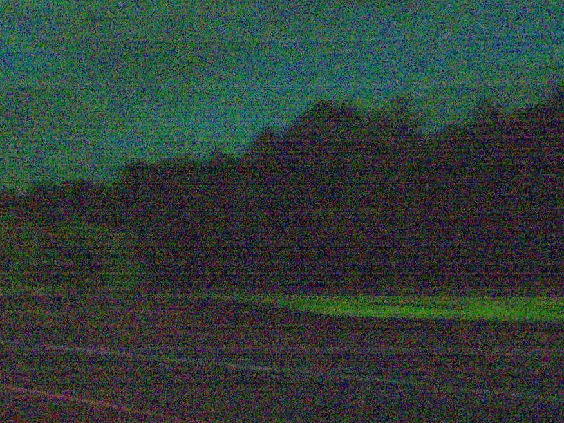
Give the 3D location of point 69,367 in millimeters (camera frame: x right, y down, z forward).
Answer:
(-3750, 2667, 10899)

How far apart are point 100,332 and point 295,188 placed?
181 feet

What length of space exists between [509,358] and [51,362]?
26.5 feet

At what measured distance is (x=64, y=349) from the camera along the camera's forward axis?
14.1 m

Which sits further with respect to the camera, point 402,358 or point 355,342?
point 355,342

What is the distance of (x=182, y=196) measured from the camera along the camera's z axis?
7803 cm

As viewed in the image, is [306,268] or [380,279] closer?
[380,279]

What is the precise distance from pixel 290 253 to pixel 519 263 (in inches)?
925

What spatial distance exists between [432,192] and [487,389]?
197 feet

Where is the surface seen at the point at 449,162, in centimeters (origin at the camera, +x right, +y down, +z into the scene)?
(1471, -413, 5891)

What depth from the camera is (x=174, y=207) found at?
7675cm

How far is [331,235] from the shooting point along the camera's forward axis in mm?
62123

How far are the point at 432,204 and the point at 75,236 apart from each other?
3310 cm

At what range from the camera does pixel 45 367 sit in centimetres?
1106

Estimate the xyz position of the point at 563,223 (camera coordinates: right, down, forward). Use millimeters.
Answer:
(22656, 999, 53896)

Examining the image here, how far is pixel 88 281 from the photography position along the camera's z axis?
205ft

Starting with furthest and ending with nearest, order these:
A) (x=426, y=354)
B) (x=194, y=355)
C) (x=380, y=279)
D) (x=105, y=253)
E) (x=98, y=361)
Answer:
(x=380, y=279)
(x=105, y=253)
(x=194, y=355)
(x=98, y=361)
(x=426, y=354)

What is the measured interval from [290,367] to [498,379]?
332 cm

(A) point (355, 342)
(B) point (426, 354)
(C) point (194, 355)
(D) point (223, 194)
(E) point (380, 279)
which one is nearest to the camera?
(B) point (426, 354)

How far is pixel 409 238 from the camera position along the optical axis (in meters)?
63.5

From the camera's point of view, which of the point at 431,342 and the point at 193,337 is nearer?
the point at 431,342

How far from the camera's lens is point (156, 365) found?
11.3 metres

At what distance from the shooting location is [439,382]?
9084 mm
